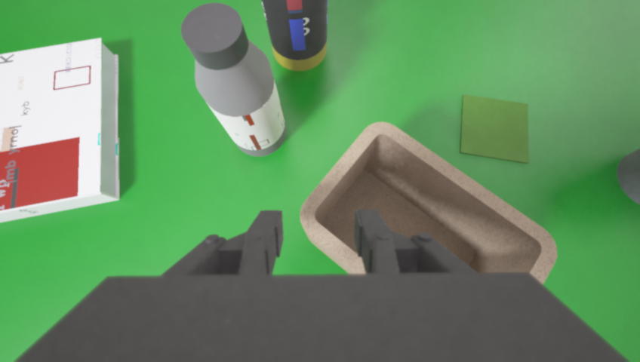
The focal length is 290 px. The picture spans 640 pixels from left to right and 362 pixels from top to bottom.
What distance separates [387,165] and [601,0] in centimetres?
30.1

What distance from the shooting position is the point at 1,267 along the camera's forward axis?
22.6 cm

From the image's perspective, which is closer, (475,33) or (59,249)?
(59,249)

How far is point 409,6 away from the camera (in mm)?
293

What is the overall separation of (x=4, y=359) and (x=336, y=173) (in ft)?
0.89

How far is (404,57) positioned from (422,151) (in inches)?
5.75

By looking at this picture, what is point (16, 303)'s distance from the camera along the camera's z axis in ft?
0.72

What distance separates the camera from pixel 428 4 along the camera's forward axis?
0.29 m

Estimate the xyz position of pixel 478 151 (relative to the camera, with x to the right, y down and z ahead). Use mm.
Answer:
(134, -24, 247)

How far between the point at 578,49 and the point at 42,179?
18.68 inches

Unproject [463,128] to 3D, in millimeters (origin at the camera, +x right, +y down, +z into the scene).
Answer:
(124, -45, 253)

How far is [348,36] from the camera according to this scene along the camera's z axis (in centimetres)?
28.3

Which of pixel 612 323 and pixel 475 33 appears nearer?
pixel 612 323

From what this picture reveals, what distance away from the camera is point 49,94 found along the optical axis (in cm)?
24.3

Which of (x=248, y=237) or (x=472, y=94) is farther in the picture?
(x=472, y=94)

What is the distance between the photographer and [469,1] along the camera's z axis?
0.29 metres

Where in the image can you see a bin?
[421,206]

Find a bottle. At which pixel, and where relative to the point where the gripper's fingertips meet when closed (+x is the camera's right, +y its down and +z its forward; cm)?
(235,78), offset (-4.5, -7.6, 2.2)

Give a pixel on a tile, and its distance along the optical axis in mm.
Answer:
(494,129), 253 mm

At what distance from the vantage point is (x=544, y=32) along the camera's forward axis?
283 millimetres
